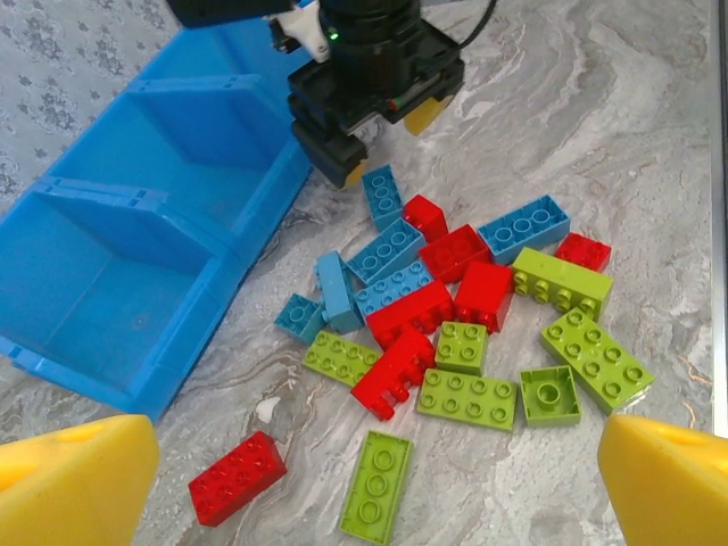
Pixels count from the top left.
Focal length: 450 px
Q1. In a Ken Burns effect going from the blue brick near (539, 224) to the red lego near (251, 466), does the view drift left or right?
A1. Left.

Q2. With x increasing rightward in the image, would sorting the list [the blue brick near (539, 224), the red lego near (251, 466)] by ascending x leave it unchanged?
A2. No.

